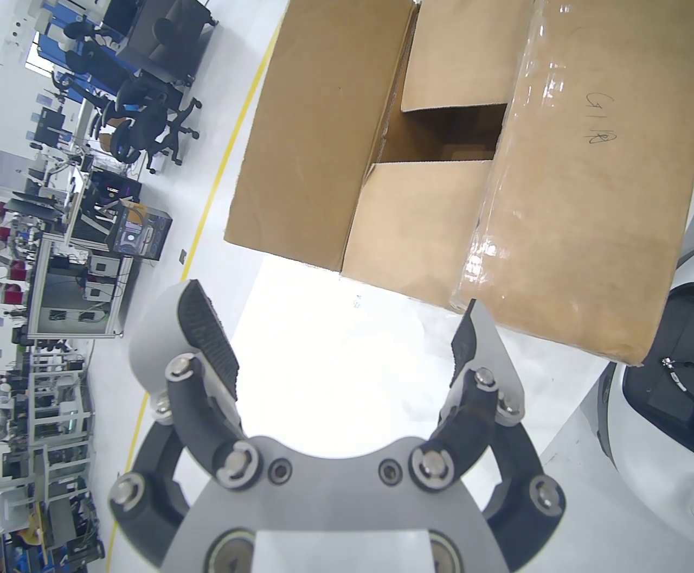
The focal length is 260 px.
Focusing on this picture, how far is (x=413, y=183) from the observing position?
9.21 inches

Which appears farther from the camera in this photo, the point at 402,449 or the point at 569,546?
the point at 569,546

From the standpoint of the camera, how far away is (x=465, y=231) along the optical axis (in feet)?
0.658

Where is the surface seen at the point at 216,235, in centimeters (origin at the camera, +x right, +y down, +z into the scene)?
(-93.9, -42.0, 199.7)

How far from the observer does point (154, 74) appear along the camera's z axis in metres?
2.484

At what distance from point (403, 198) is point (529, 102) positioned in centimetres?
11.1

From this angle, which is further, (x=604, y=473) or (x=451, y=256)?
(x=604, y=473)

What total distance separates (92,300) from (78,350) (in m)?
2.309

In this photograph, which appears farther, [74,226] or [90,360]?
[90,360]

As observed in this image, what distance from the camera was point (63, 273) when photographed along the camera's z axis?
2.698m

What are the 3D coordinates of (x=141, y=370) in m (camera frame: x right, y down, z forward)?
(-0.065, 0.027, 0.082)

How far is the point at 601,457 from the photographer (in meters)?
0.638

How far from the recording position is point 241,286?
1732mm

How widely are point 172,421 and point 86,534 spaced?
17.549 ft

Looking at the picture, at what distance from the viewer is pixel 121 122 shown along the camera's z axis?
2.607 meters

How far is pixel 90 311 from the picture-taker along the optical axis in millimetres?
2767

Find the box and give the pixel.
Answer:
(434,161)

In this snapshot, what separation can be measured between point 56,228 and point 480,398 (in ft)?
11.871
